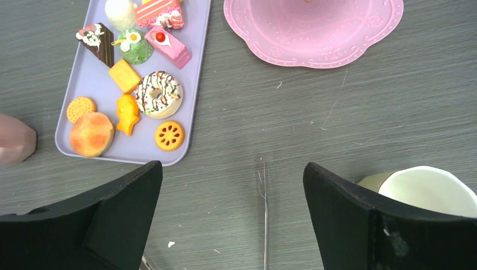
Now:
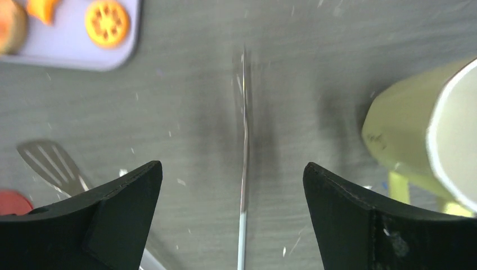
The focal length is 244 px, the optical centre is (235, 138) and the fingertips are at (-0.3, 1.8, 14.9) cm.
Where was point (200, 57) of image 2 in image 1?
[231, 157]
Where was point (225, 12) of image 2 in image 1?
[248, 128]
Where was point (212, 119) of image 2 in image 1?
[240, 201]
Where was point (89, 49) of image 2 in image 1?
[154, 151]
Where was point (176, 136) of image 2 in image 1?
[213, 214]
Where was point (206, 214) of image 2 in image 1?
out of view
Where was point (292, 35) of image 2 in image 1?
[294, 142]
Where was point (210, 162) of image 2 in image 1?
[239, 234]
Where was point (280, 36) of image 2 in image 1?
[286, 143]
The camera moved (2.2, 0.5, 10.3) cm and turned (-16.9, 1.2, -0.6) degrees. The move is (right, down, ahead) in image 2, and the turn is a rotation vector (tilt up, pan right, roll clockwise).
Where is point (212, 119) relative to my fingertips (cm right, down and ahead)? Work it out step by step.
Match in image 1: (240, 201)
Lens distortion: small
Without the rotation = (240, 201) rotated by (16.9, -1.2, 0.6) degrees = (235, 128)
Shift in x = 235 - 212 = 23 px
Pixels from centre = 235 - 235 = 0 px
Depth = (focal length * move right - pixels from centre * move ahead) / shift = (244 * 2.2 - 0 * 10.3) / 23 = (536.8 - 0) / 23 = 536.8 / 23 = 23.3 cm
Right of the camera = (x - centre x) * depth / focal length = (212 - 235) * 23.3 / 244 = -2.2 cm
Down from the camera = (y - centre y) * depth / focal length = (119 - 138) * 23.3 / 244 = -1.8 cm
From the fingertips = (right, down, depth) - fingertips = (-2.2, -1.8, 23.3) - (-0.3, 1.8, 14.9) = (-1.9, -3.6, 8.4) cm
Is that point where the fingertips would close? no
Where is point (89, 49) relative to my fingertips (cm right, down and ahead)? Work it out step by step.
Match in image 1: (154, 151)
Lens distortion: small
Without the rotation = (154, 151) rotated by (16.9, -1.2, 0.6) degrees = (146, 77)
Shift in x = 146 - 89 = 57 px
Pixels from centre = 146 - 235 = -89 px
Depth = (focal length * move right - pixels from centre * move ahead) / shift = (244 * 2.2 - (-89) * 10.3) / 57 = (536.8 - (-916.7)) / 57 = 1453.5 / 57 = 25.5 cm
Right of the camera: about -15.5 cm
Down from the camera: about -9.4 cm
From the fingertips = (right, down, depth) - fingertips = (-15.5, -9.4, 25.5) - (-0.3, 1.8, 14.9) = (-15.2, -11.2, 10.6) cm
Is that point where the fingertips would close? no
